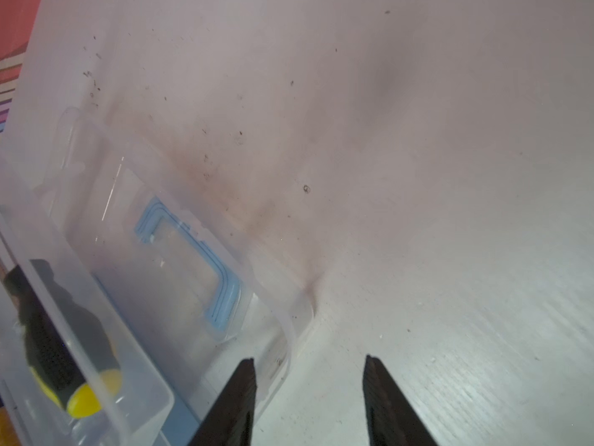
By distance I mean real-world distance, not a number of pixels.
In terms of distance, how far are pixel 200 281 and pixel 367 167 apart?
0.567ft

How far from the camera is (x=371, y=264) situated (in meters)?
0.183

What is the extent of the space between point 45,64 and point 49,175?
5.40 inches

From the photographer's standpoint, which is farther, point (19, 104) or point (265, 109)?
point (19, 104)

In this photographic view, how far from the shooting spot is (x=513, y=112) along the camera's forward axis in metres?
0.143

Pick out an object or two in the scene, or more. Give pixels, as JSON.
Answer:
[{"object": "clear lid", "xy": [126, 206]}]

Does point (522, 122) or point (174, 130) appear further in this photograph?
point (174, 130)

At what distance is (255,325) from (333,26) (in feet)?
0.704

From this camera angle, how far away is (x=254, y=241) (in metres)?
0.227

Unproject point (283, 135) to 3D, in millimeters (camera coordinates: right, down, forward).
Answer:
(-10, -61, 209)

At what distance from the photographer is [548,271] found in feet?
0.459

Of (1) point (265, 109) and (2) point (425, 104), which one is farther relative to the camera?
(1) point (265, 109)

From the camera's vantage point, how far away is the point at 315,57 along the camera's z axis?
19.3cm

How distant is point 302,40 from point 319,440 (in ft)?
0.884

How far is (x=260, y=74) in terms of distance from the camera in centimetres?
21.6

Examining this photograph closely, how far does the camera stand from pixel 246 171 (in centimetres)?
22.7

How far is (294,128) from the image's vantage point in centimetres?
20.4

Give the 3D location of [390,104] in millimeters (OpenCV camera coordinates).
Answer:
(58, -70, 172)
